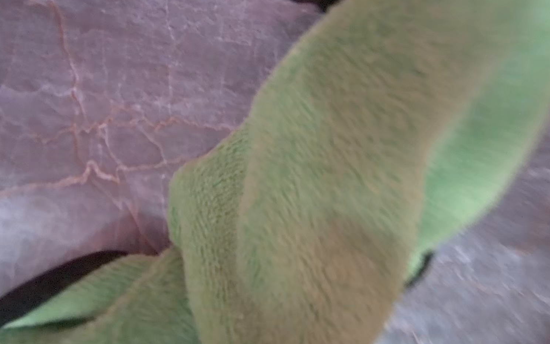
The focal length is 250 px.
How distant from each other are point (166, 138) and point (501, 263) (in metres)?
0.14

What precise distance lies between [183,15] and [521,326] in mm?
181

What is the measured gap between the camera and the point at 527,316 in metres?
0.10

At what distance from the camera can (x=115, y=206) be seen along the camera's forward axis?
0.10 metres

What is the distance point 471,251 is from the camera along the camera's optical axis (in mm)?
104

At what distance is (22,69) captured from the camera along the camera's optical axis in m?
0.10

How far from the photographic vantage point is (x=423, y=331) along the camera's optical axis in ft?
0.34

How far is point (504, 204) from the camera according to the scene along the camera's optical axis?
0.10 meters

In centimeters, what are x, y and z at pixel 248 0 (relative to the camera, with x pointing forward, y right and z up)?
(9.9, -1.1, 6.5)

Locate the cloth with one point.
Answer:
(320, 180)

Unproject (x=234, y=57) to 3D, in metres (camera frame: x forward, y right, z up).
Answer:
(0.100, -0.017, 0.043)

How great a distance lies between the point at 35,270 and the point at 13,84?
70mm

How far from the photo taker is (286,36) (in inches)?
3.94

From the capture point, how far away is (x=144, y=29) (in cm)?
9.8

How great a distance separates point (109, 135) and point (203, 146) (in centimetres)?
3.8
